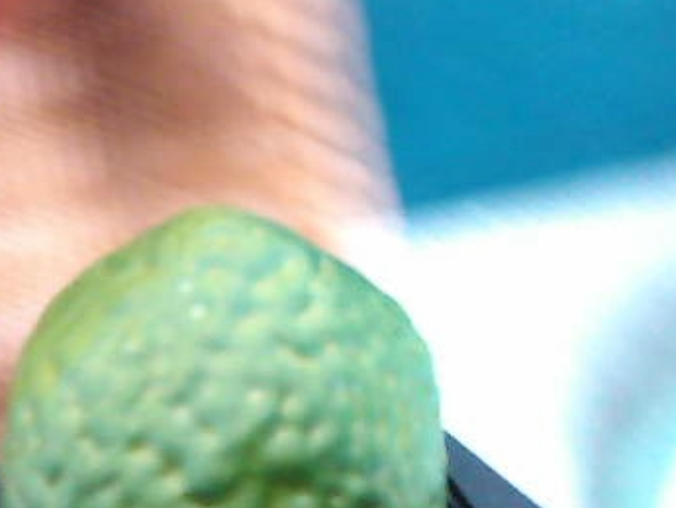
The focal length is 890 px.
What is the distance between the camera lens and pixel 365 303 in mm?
94

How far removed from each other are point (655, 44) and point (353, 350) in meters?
0.250

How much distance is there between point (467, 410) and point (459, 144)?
83mm

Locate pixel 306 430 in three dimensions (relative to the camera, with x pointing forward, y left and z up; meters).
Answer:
(0.081, 0.003, -0.016)

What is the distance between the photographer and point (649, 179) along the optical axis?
304 mm

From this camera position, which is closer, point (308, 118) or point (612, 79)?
point (308, 118)

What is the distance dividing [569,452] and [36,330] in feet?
0.782

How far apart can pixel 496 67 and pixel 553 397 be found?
4.18 inches

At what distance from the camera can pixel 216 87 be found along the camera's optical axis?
213 mm

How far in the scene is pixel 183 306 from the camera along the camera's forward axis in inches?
3.31

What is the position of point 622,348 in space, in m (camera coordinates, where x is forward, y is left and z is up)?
(0.303, -0.091, -0.030)

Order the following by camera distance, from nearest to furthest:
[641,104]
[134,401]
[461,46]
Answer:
[134,401] < [461,46] < [641,104]

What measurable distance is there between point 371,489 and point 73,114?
178 mm

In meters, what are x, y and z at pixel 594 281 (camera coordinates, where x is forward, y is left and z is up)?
(0.299, -0.082, -0.009)

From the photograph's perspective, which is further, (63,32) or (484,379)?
(484,379)

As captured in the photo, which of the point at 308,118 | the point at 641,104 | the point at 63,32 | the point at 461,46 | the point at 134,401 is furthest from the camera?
the point at 641,104

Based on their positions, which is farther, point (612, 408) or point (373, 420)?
point (612, 408)

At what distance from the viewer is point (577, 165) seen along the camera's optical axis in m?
0.295

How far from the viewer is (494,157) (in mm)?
286

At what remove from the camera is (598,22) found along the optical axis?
296mm

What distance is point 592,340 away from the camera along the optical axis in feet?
0.983

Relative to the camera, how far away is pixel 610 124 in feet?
0.979
